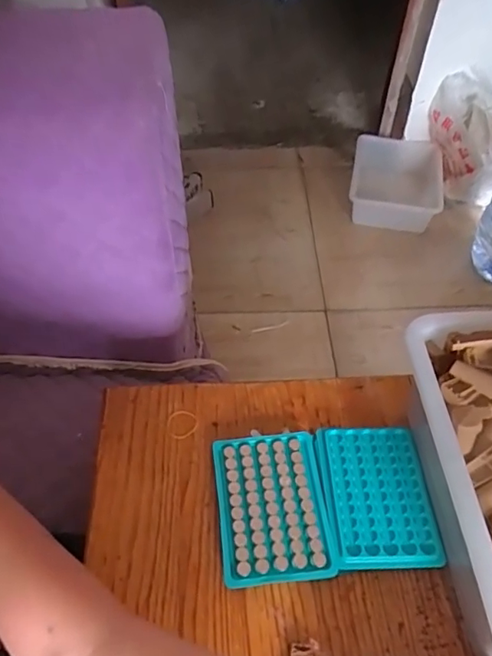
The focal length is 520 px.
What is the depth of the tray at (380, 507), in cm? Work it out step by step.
Edges: (363, 428), (394, 569)
Physical size ≈ 13.2 cm
Size in the image = √((394 - 363)² + (569 - 428)²) = 144 px
Depth = focal length · physical size / size in the image = 520 · 13.2 / 144 = 47.7 cm
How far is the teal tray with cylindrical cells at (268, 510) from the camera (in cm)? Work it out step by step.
Edges: (264, 434), (280, 583)
Physical size ≈ 13.4 cm
Size in the image = √((280 - 264)² + (583 - 434)²) = 150 px
Depth = focal length · physical size / size in the image = 520 · 13.4 / 150 = 46.5 cm
